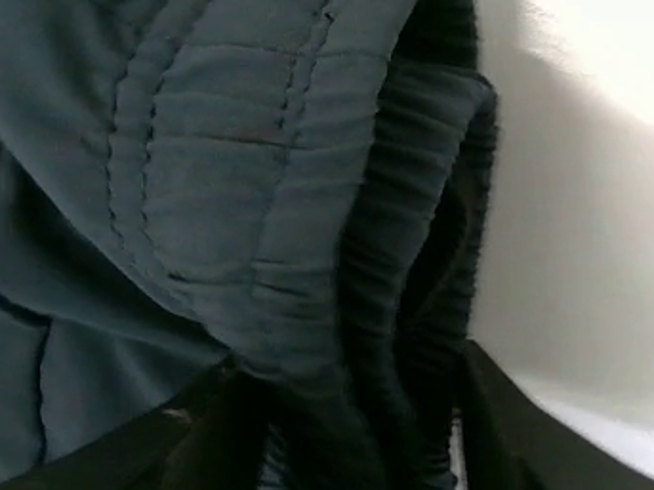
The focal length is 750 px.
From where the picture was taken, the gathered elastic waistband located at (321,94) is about 11.9 cm away.
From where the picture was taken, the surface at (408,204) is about 12.2 cm away.
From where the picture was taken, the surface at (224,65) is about 12.6 cm away.
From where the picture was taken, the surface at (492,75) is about 12.9 cm away.
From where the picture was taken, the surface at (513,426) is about 9.6 cm away.
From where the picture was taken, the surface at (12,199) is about 18.1 cm away.
